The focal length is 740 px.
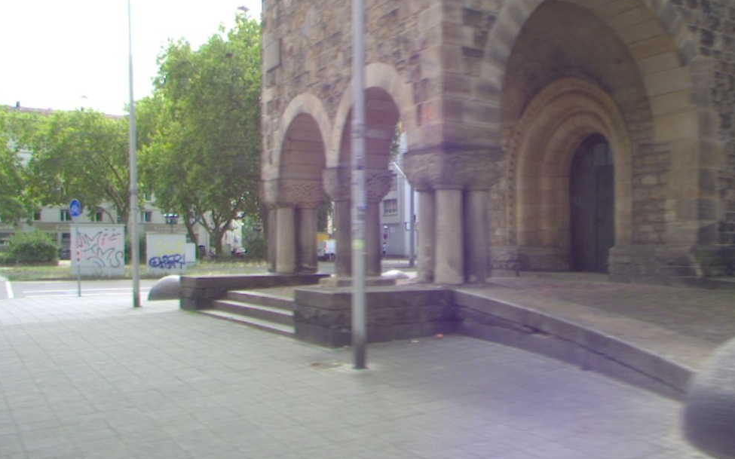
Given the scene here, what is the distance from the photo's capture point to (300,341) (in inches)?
390

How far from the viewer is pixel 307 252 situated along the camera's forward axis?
616 inches

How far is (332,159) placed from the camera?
43.1 feet

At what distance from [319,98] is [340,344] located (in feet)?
19.3

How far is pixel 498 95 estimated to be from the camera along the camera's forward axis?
10434mm

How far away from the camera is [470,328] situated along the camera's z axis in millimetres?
9550

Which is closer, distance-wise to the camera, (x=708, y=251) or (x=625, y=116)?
(x=708, y=251)

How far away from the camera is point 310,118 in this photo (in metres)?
14.6

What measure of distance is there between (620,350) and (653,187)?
7.64 metres

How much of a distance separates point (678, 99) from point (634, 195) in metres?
1.95

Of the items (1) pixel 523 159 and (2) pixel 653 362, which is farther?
(1) pixel 523 159

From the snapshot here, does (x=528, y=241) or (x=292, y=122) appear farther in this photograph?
(x=528, y=241)

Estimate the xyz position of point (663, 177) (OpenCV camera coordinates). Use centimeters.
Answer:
(546, -93, 1321)

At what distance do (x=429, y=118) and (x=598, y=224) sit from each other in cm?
710

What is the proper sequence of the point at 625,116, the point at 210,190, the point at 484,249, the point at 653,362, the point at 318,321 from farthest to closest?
the point at 210,190 → the point at 625,116 → the point at 484,249 → the point at 318,321 → the point at 653,362

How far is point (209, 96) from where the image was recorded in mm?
58022

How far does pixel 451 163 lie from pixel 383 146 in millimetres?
3333

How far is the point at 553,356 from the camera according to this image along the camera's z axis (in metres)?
7.84

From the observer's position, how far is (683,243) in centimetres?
1281

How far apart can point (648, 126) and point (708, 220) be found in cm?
212

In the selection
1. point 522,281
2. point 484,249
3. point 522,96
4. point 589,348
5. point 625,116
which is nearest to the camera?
point 589,348

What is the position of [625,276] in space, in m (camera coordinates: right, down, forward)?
(4.99, 0.87, 13.89)

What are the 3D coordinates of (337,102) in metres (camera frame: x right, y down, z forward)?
(-0.50, -2.10, 13.02)
